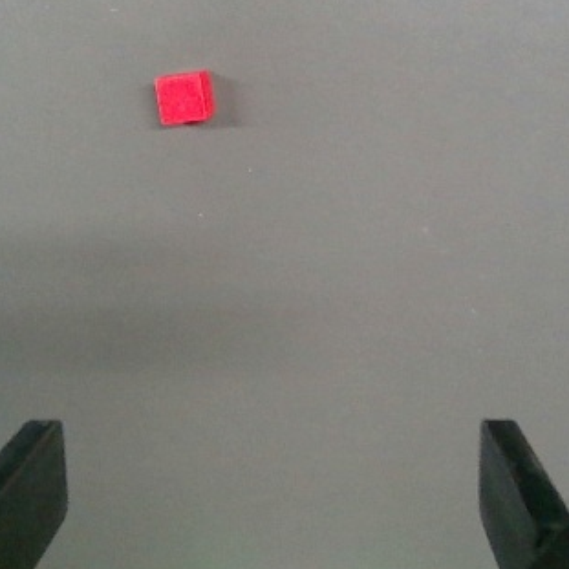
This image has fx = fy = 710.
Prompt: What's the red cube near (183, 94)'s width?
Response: Approximately 4.2 centimeters

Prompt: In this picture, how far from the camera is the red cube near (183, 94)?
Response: Approximately 54.7 centimeters

